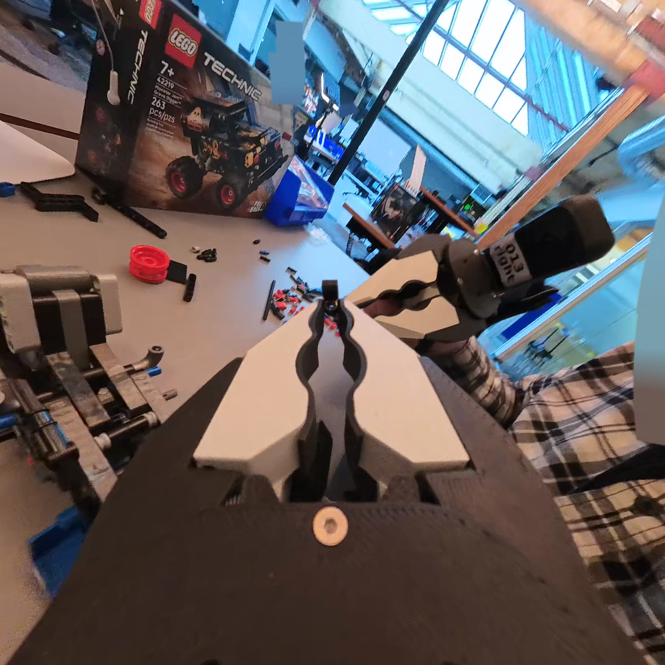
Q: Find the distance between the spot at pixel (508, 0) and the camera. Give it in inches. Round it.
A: 115 in.
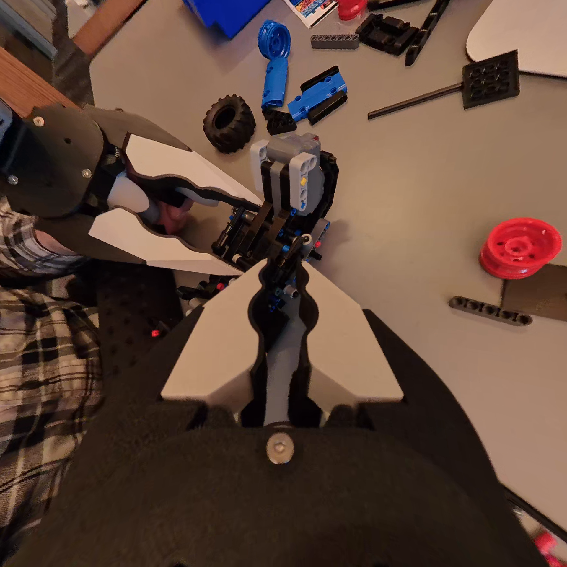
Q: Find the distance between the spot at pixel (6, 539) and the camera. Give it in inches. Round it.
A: 6 in.
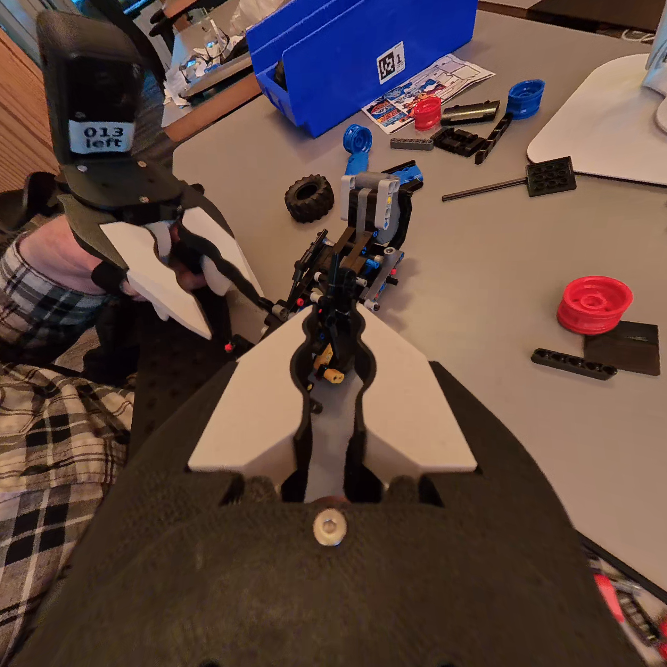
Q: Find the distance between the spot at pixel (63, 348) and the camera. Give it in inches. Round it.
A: 14 in.
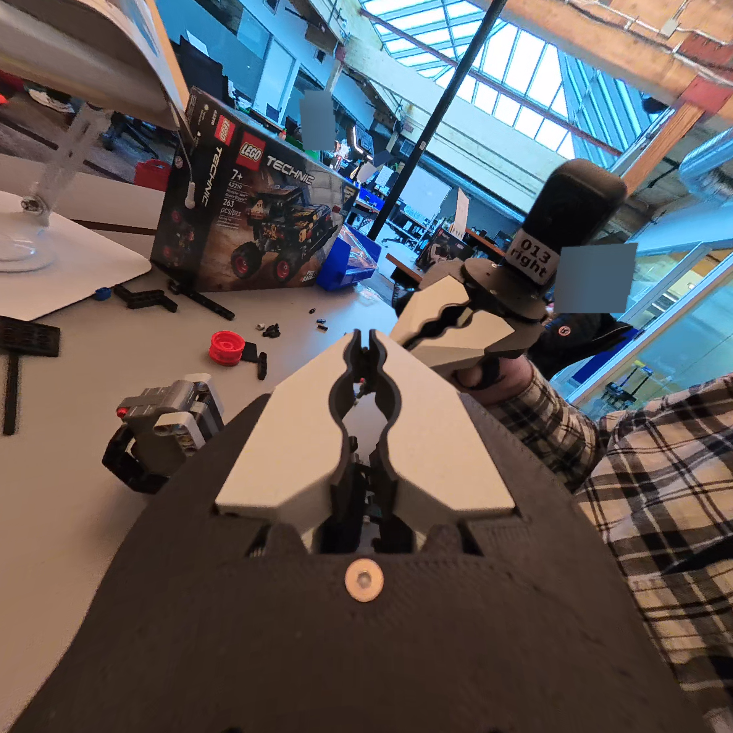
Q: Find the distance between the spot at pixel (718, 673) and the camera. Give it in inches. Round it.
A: 6 in.
